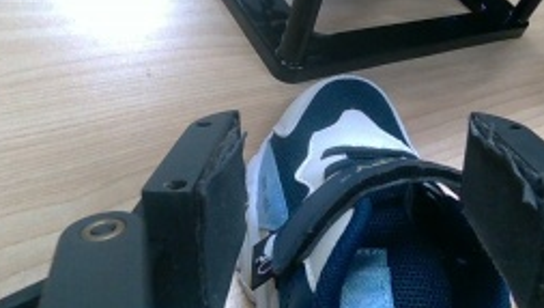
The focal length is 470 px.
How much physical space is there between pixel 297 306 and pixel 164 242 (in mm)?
66

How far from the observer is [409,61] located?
348mm

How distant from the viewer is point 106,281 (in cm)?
6.5

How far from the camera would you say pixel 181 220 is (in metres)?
0.08

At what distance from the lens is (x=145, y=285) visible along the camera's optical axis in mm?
64

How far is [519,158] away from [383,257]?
0.314ft

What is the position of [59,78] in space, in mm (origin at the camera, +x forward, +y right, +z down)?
(268, -115, -41)

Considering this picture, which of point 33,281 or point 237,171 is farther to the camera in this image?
point 33,281

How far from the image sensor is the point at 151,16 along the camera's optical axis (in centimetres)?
31.7

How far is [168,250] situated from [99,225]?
0.039 ft

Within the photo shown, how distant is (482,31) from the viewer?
0.38 m

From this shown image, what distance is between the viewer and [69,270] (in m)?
0.07

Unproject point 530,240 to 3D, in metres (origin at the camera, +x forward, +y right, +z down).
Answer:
(0.077, 0.045, 0.015)

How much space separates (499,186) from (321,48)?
240mm

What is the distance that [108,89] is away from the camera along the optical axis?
27.0 cm

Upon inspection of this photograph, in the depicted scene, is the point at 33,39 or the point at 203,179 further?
the point at 33,39

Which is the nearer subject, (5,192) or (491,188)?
(491,188)

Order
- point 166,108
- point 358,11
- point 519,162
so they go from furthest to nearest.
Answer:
point 358,11 → point 166,108 → point 519,162

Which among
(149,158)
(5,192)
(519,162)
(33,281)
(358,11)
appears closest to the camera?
(519,162)

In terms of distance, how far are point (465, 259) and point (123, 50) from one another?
0.23m

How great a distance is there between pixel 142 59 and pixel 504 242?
249mm

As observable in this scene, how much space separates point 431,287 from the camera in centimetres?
16.4

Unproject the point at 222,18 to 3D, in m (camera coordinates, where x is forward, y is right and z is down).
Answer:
(0.331, -0.034, -0.095)
